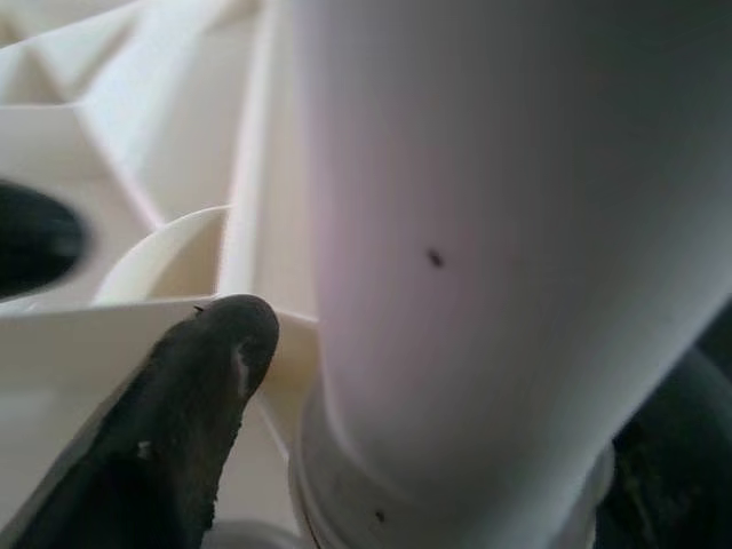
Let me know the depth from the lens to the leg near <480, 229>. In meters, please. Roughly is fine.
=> 0.04 metres
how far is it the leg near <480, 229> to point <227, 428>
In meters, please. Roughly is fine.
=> 0.05 metres
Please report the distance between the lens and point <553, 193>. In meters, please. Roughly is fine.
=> 0.03 metres
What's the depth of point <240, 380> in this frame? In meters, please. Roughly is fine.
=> 0.08 metres
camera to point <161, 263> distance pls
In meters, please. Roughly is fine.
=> 0.13 metres
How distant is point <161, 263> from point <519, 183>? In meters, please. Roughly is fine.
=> 0.12 metres
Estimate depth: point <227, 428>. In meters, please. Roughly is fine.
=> 0.07 metres
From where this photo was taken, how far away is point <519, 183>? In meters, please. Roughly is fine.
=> 0.03 metres
